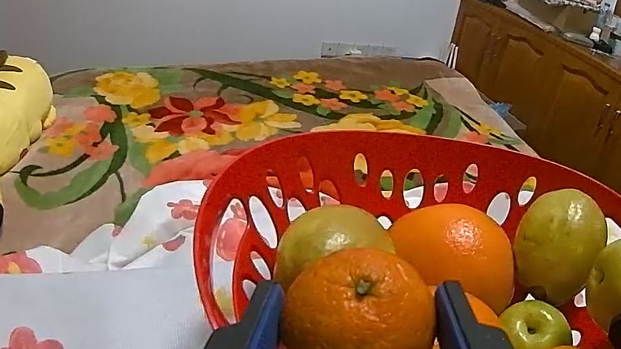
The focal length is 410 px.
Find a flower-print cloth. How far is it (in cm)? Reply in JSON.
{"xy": [30, 345], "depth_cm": 17.0}
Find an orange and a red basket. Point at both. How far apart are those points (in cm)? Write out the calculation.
Orange: pixel (449, 240), depth ≈ 21.2 cm
Red basket: pixel (493, 179), depth ≈ 27.7 cm
Difference in the image plane ≈ 5.6 cm
Depth difference = 27.7 − 21.2 = 6.5 cm
Straight-line distance = √(difference in the image plane² + depth difference²) = √(5.6² + 6.5²) = 8.6 cm
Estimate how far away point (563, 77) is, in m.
1.54
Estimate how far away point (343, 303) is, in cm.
10.2
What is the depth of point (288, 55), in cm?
200.7
